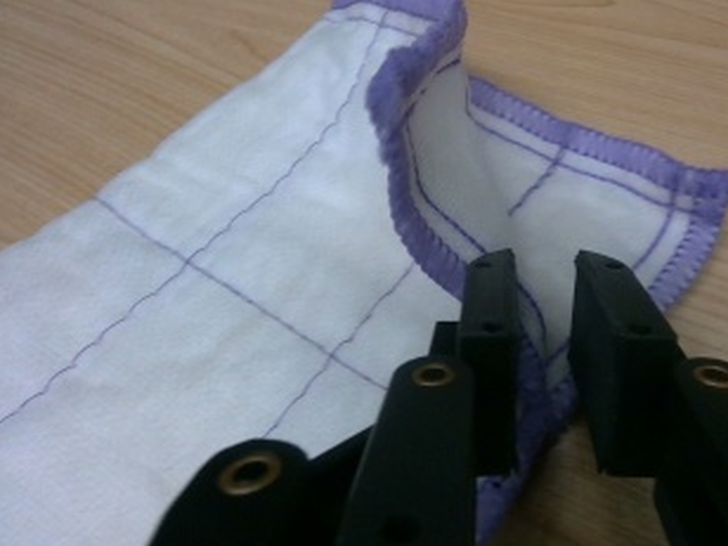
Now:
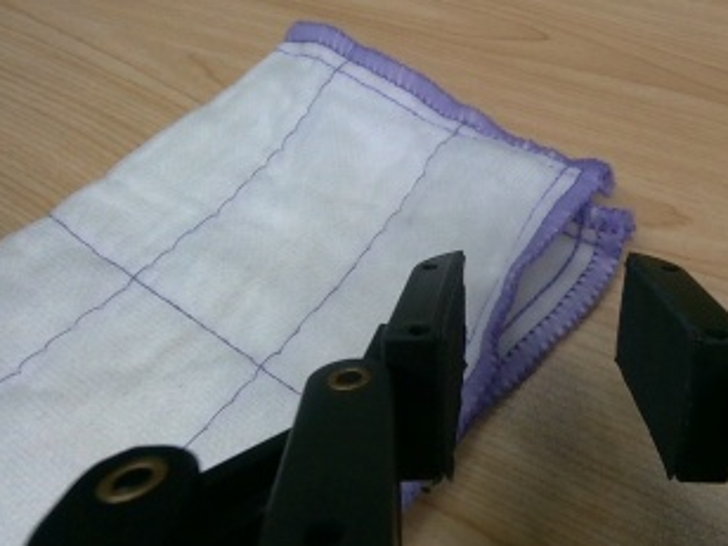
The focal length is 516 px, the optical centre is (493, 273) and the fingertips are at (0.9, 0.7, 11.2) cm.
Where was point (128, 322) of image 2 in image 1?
[186, 309]
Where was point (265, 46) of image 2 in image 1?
[310, 19]
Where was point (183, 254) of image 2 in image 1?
[238, 235]
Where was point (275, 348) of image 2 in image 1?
[345, 335]
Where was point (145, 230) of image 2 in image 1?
[196, 211]
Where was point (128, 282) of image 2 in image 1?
[182, 266]
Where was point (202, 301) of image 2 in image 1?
[262, 284]
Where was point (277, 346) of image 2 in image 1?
[348, 333]
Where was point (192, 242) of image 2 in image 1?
[248, 222]
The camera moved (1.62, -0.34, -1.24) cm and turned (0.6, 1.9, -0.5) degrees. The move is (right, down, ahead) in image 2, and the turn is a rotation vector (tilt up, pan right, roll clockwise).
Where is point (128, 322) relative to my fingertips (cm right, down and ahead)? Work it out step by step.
Same point in image 1: (186, 309)
Lens distortion: small
Without the rotation = (186, 309) rotated by (-0.6, -1.9, 0.5) degrees = (162, 312)
Parallax in x = 162 − 128 = 34 px
Pixels from centre = 162 − 493 = -331 px
Depth = (focal length × move right − pixels from centre × move ahead) / parallax = (516 × 1.62 − (-331) × (-1.24)) / 34 = (835.92 − 410.44) / 34 = 425.48 / 34 = 12.5 cm
Right of the camera = (x − centre x) × depth / focal length = (128 − 493) × 12.5 / 516 = -8.8 cm
Down from the camera = (y − centre y) × depth / focal length = (322 − 273) × 12.5 / 516 = 1.2 cm
From the fingertips = (right, down, depth) − fingertips = (-8.8, 1.2, 12.5) − (0.9, 0.7, 11.2) = (-9.7, 0.5, 1.3) cm
Between the fingers? no
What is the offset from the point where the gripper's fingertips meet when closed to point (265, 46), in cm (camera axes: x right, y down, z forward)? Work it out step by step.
Same point in image 1: (310, 19)
Lens distortion: small
Without the rotation = (310, 19) rotated by (-0.6, -1.9, 0.5) degrees = (294, 21)
Parallax in x = 294 − 265 = 29 px
Pixels from centre = 294 − 493 = -199 px
Depth = (focal length × move right − pixels from centre × move ahead) / parallax = (516 × 1.62 − (-199) × (-1.24)) / 29 = (835.92 − 246.76) / 29 = 589.16 / 29 = 20.3 cm
Right of the camera ≈ -9.0 cm
Down from the camera ≈ -9.1 cm
From the fingertips = (right, down, depth) − fingertips = (-9.0, -9.1, 20.3) − (0.9, 0.7, 11.2) = (-9.9, -9.8, 9.1) cm
Between the fingers? no
